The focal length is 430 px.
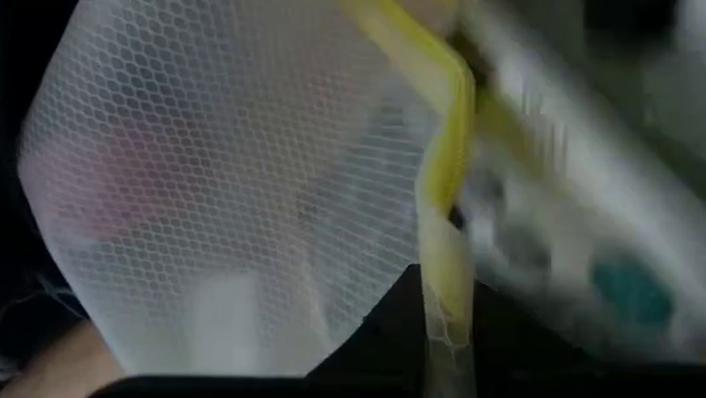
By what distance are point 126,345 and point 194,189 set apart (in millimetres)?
75

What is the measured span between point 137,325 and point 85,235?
0.044 m

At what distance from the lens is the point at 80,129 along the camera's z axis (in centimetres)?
18.7

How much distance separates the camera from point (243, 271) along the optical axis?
0.615 ft

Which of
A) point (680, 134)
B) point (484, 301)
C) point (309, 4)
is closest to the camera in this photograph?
point (484, 301)

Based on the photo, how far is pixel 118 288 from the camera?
0.623ft

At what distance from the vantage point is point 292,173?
0.181 meters

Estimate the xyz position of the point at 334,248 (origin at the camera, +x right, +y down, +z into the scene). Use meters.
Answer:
(-0.007, 0.021, 0.178)

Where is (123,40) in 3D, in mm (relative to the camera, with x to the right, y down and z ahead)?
(-91, -63, 178)

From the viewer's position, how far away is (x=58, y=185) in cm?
19.0

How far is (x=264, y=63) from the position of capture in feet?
0.574

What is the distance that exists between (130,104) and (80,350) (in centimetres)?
17.5

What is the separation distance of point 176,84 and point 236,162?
3.9 cm

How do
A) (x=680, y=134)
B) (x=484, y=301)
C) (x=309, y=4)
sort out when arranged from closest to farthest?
(x=484, y=301) → (x=680, y=134) → (x=309, y=4)

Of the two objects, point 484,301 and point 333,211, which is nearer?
point 484,301

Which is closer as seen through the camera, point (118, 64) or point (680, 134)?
point (680, 134)

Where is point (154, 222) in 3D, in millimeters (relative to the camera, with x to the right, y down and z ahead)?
(-84, 10, 188)

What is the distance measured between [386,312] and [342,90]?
11.5 centimetres

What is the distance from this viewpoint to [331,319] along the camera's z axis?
0.597 ft

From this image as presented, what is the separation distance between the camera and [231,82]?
17.8cm

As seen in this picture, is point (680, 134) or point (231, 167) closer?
point (680, 134)

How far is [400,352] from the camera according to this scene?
6.1cm
